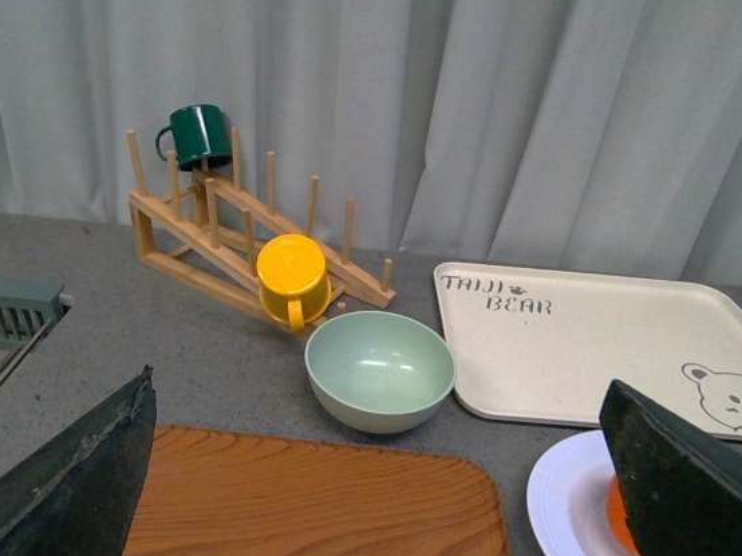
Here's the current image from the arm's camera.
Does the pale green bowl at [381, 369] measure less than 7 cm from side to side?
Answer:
Nope.
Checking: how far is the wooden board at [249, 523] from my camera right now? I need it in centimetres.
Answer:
39 cm.
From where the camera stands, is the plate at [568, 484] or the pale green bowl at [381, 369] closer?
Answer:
The plate.
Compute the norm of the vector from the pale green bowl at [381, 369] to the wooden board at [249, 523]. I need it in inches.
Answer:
8 in.
